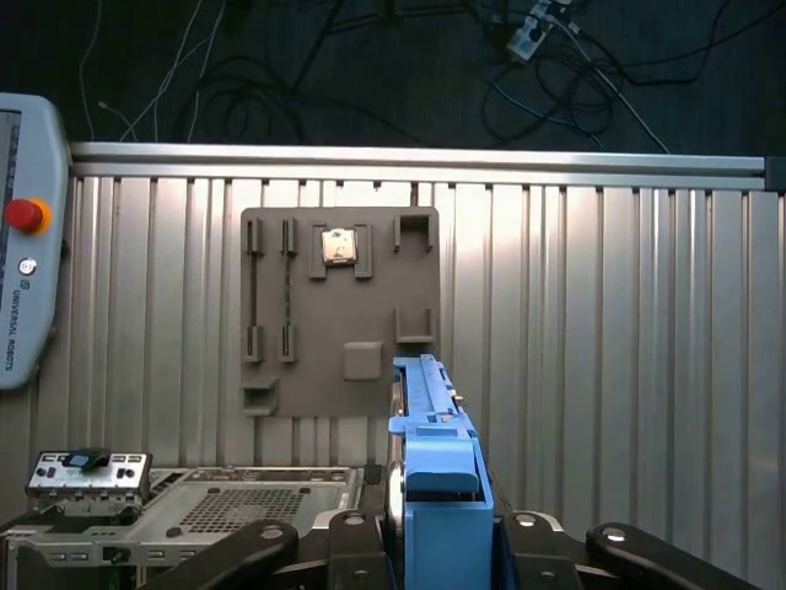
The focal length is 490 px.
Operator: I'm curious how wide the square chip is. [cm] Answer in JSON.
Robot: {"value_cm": 3.4}
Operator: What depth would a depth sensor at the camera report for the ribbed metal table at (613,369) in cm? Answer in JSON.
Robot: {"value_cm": 51.5}
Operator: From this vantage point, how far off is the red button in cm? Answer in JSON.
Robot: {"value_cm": 45.9}
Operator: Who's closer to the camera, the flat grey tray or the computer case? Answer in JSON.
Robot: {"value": "computer case"}
